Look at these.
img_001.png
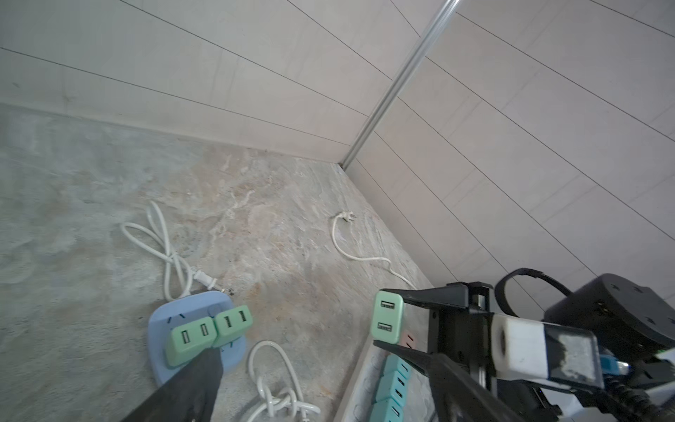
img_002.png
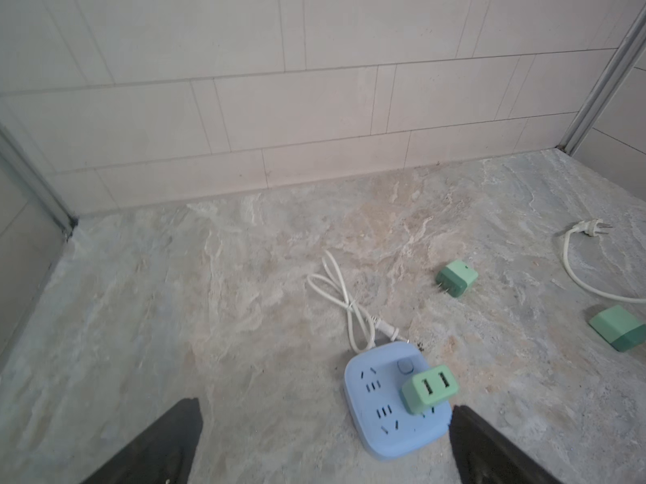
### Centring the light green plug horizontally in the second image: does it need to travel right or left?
Left.

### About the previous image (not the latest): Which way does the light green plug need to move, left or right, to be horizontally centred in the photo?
Right.

